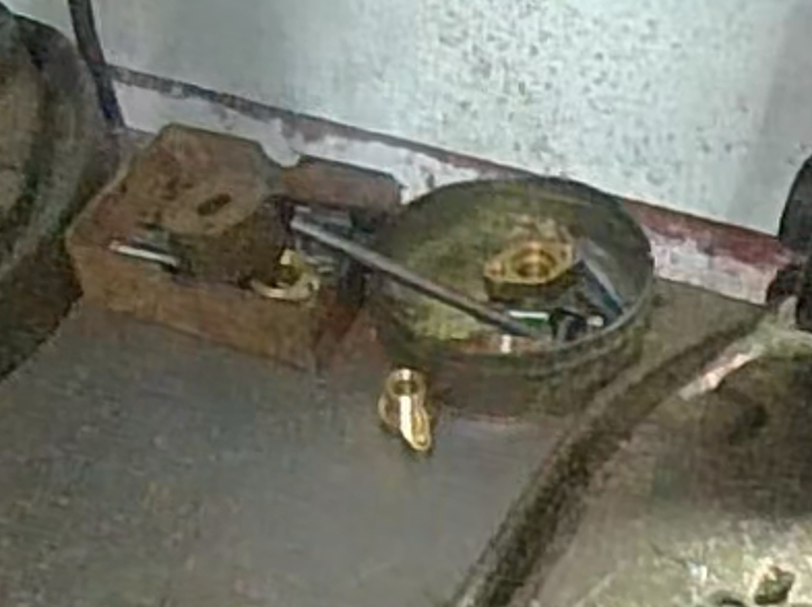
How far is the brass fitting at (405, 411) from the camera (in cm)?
68.4
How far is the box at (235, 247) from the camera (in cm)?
77.6
